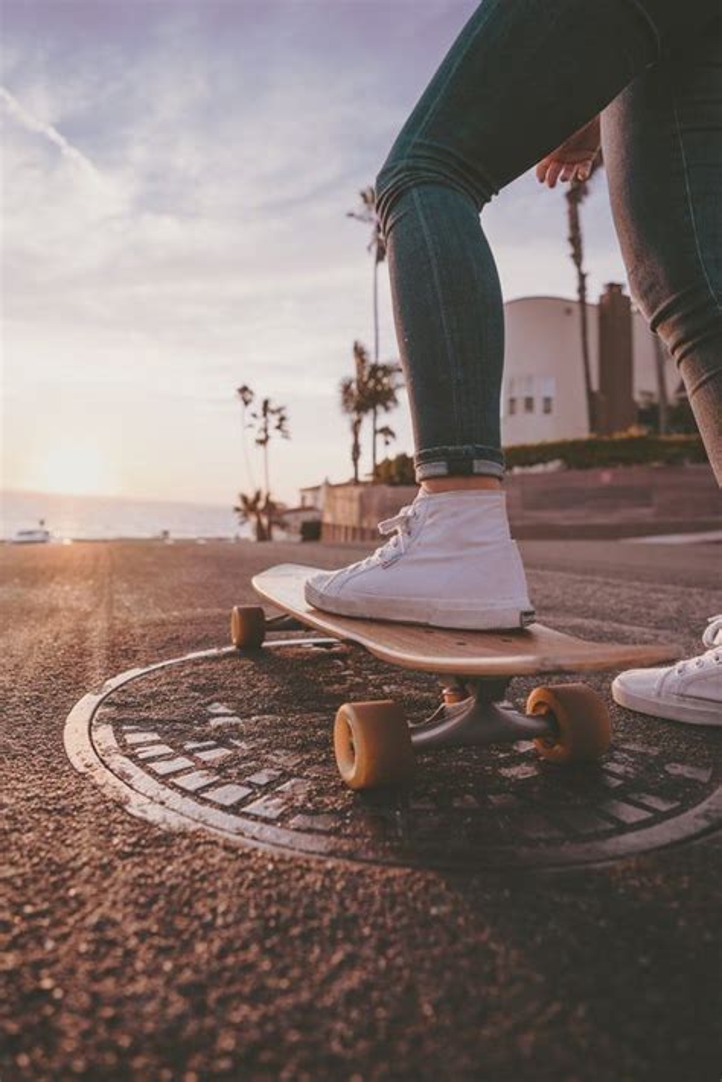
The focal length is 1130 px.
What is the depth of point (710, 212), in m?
1.514
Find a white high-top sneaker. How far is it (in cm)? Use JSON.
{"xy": [437, 568], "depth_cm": 136.4}
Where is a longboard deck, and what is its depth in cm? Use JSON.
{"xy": [454, 642], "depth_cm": 127.6}
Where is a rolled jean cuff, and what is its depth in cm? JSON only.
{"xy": [459, 463], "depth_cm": 136.4}
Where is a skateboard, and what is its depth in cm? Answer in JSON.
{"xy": [463, 682], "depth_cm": 130.8}
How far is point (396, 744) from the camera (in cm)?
116.9
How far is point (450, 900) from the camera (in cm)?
95.6
